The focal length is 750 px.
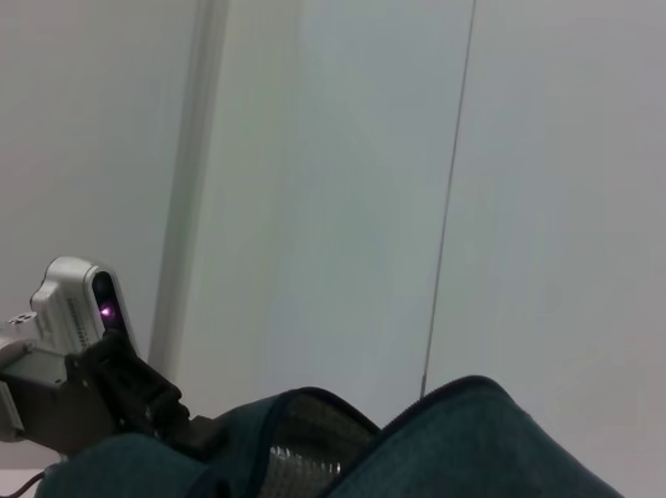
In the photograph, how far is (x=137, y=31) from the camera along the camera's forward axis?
135.0cm

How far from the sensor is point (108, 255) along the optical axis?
1391 mm

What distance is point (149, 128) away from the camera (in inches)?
53.89

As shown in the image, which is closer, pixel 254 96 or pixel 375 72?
pixel 375 72

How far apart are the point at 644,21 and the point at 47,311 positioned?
465 mm

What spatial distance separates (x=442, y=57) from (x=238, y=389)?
550 mm

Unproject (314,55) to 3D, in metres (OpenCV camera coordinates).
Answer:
(-0.024, -0.248, 0.956)

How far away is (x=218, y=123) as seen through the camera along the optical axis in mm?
1201

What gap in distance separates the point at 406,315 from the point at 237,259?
1.312 feet

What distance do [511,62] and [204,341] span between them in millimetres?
694

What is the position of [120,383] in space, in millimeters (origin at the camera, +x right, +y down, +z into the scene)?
(-95, 60, 338)

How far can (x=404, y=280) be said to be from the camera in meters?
0.767

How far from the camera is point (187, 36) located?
4.423 ft

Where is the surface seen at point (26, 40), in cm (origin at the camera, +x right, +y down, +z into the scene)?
(-55.5, -37.9, 135.5)

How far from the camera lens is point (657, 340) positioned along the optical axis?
533mm

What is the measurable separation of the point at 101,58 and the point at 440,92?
83.4 cm

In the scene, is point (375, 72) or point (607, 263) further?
point (375, 72)

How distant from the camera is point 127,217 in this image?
1.382m

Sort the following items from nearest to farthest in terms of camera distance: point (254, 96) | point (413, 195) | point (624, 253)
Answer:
point (624, 253), point (413, 195), point (254, 96)

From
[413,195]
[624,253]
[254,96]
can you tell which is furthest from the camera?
[254,96]

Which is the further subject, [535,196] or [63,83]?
[63,83]

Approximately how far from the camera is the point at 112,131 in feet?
4.501

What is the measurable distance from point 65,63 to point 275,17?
510 millimetres
